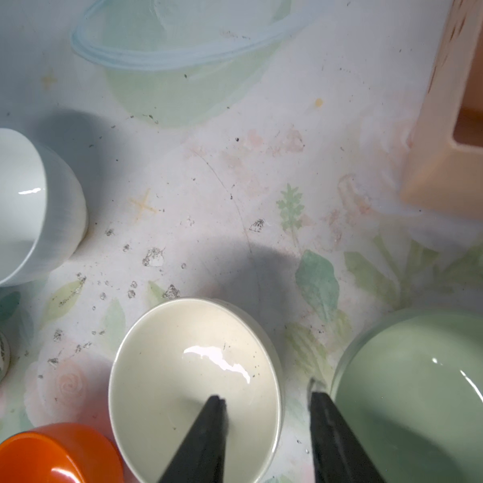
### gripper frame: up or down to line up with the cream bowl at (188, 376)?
down

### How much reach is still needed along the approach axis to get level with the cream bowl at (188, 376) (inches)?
3.7 inches

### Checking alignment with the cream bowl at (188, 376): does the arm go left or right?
left

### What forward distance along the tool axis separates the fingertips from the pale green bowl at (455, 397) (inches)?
2.4 inches

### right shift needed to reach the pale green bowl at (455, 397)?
yep

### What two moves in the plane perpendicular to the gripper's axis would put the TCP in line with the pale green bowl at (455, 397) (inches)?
right: 5.2 inches / down: 3.0 inches

